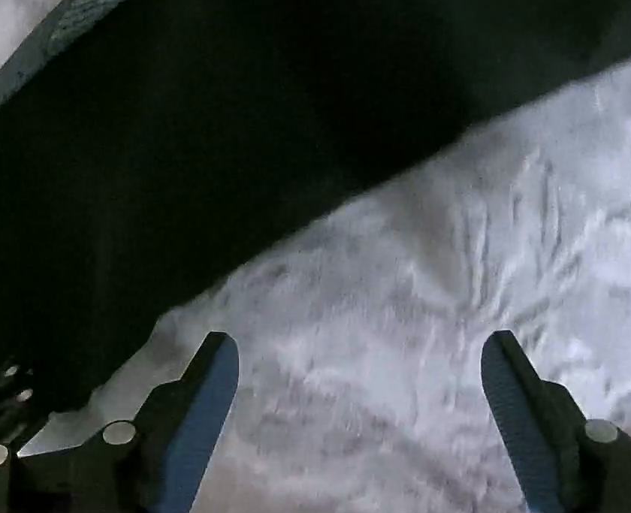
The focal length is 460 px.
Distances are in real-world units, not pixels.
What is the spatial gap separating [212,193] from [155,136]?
4.1 cm

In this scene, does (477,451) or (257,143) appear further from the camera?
(257,143)

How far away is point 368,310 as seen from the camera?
0.162m

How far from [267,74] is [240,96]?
0.045 feet

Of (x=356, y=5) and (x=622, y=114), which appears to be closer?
(x=622, y=114)

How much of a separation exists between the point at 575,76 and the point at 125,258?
19.6cm

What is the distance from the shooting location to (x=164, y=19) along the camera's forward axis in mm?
184

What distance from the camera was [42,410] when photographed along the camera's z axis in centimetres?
20.5

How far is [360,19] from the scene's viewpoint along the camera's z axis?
0.492ft

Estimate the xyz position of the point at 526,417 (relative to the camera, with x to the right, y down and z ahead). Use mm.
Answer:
(42, 34, 84)

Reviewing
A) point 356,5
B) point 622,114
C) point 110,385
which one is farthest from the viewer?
point 110,385

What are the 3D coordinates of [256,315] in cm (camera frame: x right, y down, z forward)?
(-2.3, 2.3, 18.1)

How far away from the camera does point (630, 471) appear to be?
59 millimetres

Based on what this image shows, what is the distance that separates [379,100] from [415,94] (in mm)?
12

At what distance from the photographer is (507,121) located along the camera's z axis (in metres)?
0.137

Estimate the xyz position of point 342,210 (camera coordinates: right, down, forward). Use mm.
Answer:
(10, -16, 165)

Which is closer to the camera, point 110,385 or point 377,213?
point 377,213

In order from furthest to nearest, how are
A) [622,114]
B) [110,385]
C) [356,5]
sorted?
[110,385] > [356,5] > [622,114]

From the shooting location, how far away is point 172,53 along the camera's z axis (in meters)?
0.182

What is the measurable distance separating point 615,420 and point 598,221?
0.065 meters

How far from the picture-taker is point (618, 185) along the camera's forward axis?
12.2 cm

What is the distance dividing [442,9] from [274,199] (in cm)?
9.2

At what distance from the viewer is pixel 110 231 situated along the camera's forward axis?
0.658 ft
